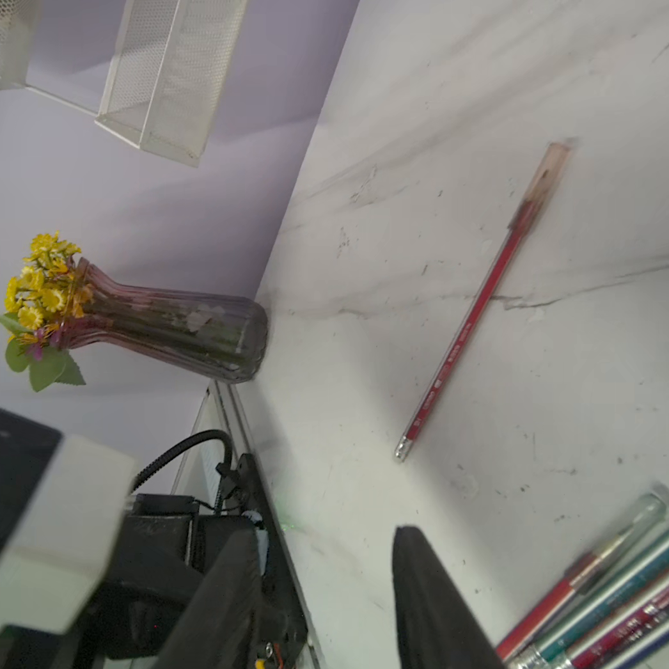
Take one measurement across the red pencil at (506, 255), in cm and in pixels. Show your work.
Physical size: about 19.8 cm
Edges: (403, 460), (563, 144)
Size in the image = sqrt((563 - 403)^2 + (460 - 144)^2) = 354 px
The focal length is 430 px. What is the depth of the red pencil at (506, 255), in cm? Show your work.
Depth = focal length * physical size / size in the image = 430 * 19.8 / 354 = 24.1 cm
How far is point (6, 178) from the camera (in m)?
0.487
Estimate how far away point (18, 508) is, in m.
0.094
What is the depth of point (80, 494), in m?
0.104
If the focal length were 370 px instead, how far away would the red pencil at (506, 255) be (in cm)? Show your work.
Depth = focal length * physical size / size in the image = 370 * 19.8 / 354 = 20.7 cm
